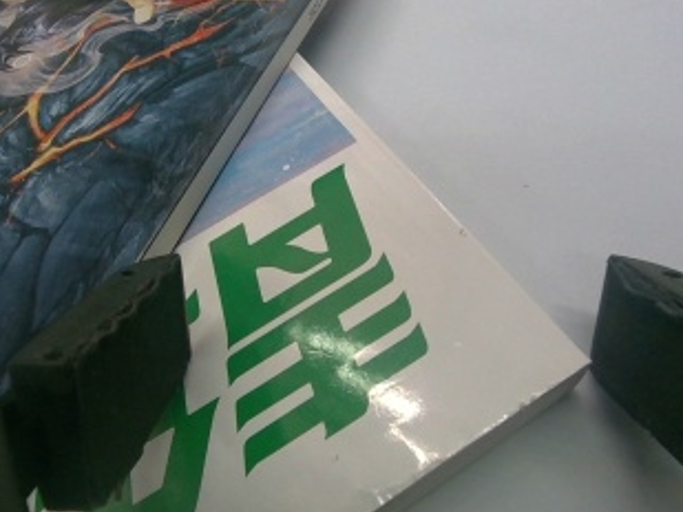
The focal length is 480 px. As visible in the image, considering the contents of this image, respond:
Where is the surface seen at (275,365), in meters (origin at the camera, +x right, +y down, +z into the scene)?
(-0.013, 0.021, 0.094)

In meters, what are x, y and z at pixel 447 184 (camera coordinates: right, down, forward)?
(0.029, -0.019, 0.130)

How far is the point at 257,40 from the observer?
140mm

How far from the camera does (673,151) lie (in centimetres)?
12.0

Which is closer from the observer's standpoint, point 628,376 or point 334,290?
point 628,376

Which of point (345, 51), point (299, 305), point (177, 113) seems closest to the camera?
point (299, 305)

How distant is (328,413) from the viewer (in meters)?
0.086

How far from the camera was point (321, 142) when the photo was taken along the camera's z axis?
0.124 meters

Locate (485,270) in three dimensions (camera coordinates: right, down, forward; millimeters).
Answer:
(29, 3, 95)

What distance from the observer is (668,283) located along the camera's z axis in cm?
7.1

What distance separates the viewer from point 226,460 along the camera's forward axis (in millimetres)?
86

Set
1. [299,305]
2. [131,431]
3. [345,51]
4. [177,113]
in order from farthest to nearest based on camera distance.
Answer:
[345,51]
[177,113]
[299,305]
[131,431]

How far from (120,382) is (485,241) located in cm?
8.6

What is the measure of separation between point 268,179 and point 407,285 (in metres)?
0.047

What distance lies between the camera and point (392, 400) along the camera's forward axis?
85 millimetres

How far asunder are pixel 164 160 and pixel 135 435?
0.238 ft

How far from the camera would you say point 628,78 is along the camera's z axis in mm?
135

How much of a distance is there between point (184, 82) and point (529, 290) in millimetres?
108

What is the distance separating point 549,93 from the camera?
0.139m

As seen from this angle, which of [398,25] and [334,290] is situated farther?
[398,25]

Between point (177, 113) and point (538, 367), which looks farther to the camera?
point (177, 113)

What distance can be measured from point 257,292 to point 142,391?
1.40 inches
